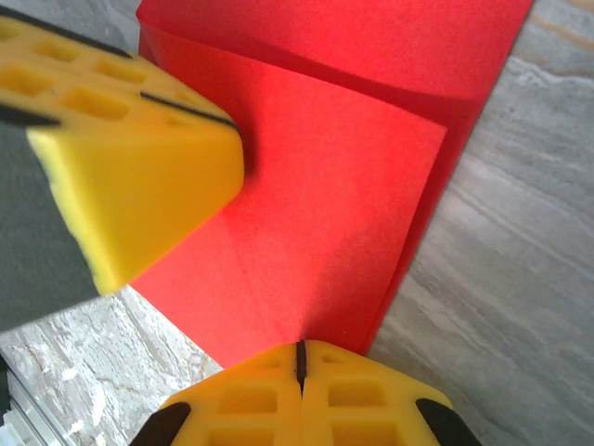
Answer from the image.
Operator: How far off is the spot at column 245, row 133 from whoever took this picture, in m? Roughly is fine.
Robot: 0.09
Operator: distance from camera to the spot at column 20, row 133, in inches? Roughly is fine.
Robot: 2
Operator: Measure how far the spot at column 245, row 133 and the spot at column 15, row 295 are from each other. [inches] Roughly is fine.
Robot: 2
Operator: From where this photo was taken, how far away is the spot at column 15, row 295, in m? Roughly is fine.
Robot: 0.07
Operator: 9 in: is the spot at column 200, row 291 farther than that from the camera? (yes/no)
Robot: no
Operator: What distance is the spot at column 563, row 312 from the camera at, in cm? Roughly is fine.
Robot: 6
